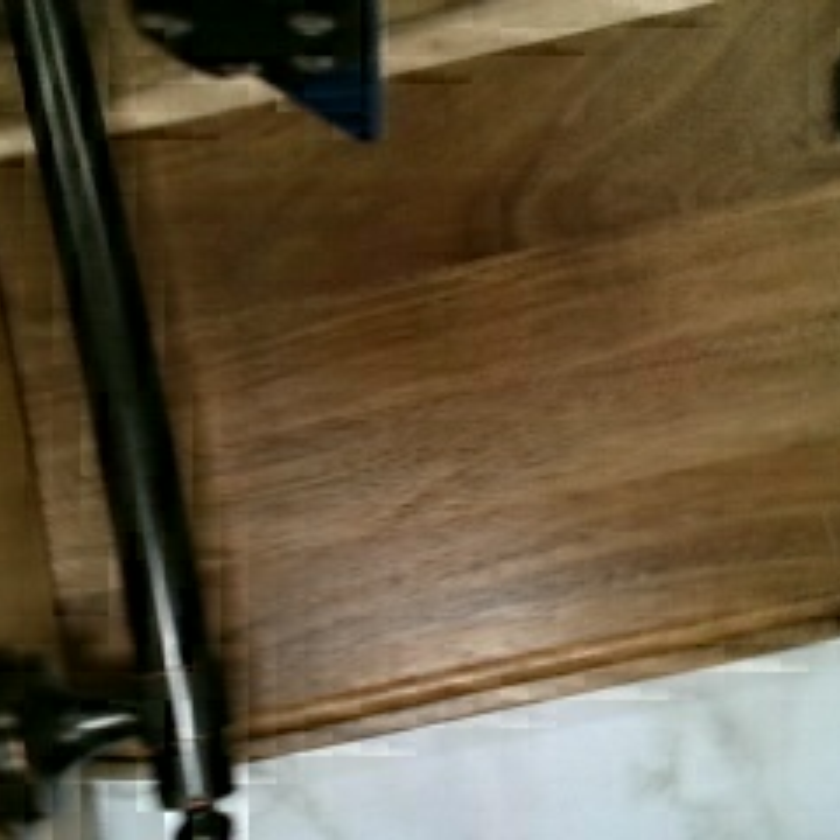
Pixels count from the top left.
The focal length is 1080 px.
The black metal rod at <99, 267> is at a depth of 0.31 m.
